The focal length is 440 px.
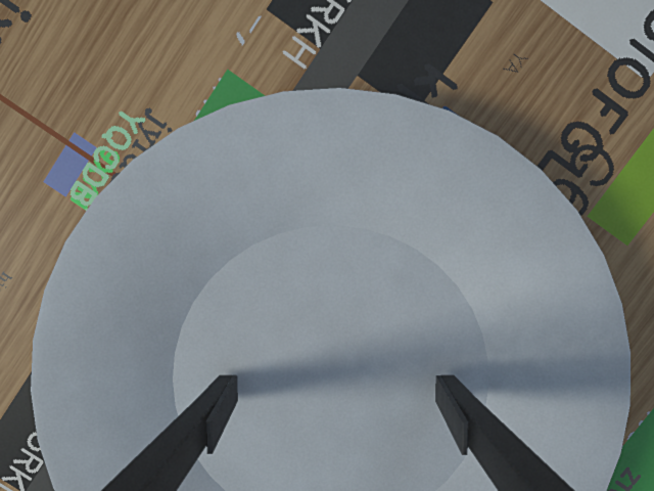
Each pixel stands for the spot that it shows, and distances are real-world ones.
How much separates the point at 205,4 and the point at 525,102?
0.108 m

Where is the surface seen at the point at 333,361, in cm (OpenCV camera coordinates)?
(0.2, 3.9, 15.0)

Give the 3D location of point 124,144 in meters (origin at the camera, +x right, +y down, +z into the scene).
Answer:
(-0.067, -0.033, 0.146)

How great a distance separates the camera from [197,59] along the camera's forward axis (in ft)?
0.471

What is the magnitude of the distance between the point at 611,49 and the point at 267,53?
0.111m

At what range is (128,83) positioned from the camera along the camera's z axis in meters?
0.144

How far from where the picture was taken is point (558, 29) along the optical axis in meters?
0.143

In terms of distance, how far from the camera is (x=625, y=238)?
0.150 m

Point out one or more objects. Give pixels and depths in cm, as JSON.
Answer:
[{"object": "plate", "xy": [330, 304], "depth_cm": 14.8}]

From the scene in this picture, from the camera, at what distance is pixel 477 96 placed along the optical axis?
0.145 metres

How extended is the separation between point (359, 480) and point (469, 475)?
38 millimetres

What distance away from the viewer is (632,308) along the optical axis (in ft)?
0.501

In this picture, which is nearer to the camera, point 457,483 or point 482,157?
point 482,157

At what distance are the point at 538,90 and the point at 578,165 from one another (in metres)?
0.028

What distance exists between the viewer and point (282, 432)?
0.502 feet

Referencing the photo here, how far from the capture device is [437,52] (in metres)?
0.143
